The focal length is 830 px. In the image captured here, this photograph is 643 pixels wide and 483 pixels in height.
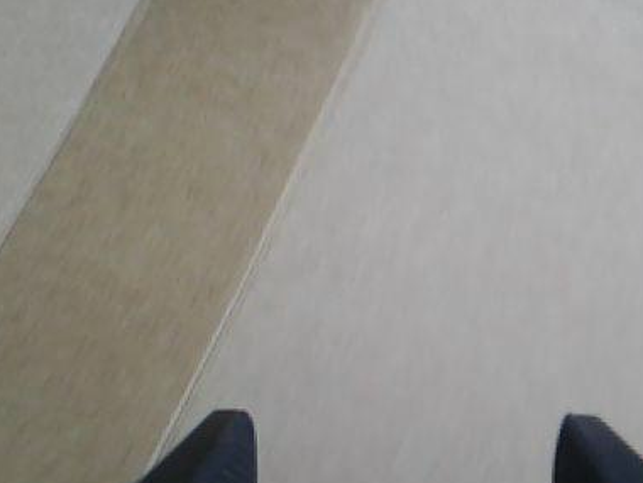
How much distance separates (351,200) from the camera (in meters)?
0.30

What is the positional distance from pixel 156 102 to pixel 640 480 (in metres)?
0.27

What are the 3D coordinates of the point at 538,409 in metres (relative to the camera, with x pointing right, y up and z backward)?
(0.070, -0.054, -0.266)

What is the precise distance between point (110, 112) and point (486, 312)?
0.531ft

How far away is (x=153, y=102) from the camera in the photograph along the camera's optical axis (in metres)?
0.33

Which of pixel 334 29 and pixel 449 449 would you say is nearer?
pixel 449 449

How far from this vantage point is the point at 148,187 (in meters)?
0.31

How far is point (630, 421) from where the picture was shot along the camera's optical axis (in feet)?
0.86

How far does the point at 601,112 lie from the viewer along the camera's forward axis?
0.31m

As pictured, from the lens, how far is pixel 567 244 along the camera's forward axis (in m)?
0.29

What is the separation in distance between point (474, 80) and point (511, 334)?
0.341 feet

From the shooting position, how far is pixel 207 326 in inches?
11.27

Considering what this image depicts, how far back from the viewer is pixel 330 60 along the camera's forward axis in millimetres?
330

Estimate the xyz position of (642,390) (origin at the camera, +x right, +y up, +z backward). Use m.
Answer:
(0.105, -0.049, -0.266)

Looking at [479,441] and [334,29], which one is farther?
[334,29]

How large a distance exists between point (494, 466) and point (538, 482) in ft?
0.05

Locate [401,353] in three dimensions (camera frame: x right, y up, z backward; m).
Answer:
(0.027, -0.037, -0.277)

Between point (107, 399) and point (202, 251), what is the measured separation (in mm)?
58

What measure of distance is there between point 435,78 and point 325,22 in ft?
0.17

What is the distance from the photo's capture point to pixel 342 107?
12.61 inches
